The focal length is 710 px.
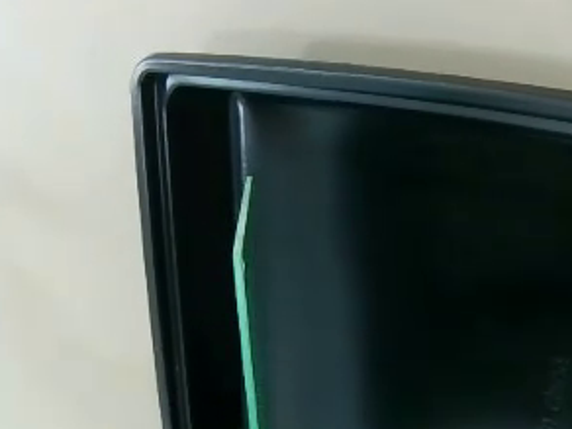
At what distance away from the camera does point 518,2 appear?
152 mm

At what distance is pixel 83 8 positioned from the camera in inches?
9.63

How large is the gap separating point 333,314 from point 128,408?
131mm

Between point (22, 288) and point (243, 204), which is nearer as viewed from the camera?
point (243, 204)

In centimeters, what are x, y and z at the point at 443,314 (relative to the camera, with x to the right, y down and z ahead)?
(4.2, 2.6, 18.2)

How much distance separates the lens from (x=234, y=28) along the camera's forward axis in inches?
8.05

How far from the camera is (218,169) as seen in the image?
8.08 inches

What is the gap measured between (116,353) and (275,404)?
8.8cm

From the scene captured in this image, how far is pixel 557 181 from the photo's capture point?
0.502 ft

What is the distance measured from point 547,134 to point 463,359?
65 millimetres

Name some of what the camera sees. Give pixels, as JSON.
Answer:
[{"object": "board", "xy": [247, 341]}]

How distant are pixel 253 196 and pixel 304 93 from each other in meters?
0.058

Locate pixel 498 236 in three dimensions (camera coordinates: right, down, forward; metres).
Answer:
(0.051, 0.004, 0.166)

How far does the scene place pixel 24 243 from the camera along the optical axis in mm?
311

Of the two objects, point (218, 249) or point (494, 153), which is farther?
point (218, 249)

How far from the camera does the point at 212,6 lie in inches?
8.17

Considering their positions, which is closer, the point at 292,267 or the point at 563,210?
the point at 563,210

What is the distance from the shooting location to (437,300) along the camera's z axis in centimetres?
18.2
